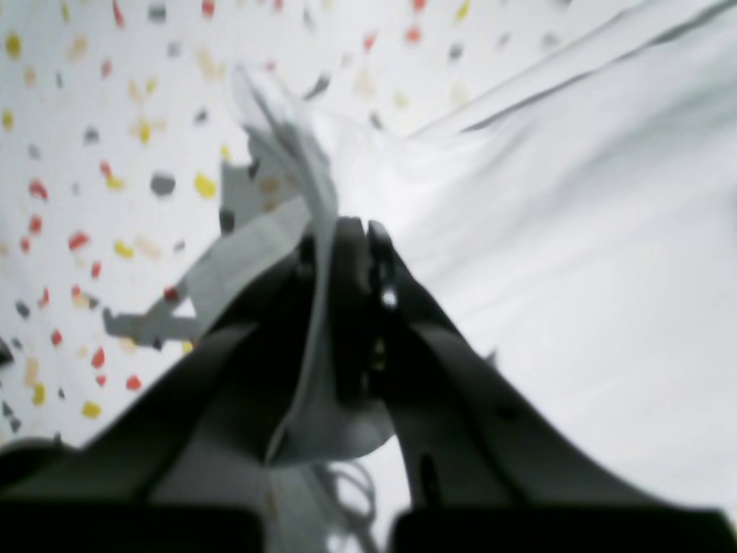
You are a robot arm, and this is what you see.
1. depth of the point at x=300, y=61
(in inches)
Approx. 7.7 inches.
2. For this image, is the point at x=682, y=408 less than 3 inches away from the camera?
No.
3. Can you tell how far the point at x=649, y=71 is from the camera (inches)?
Approx. 6.8 inches.
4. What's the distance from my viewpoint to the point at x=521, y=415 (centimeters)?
Approx. 6.4 centimeters.
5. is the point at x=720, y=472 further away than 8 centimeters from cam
Yes.
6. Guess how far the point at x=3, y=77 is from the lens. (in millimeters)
Approx. 213 millimeters.
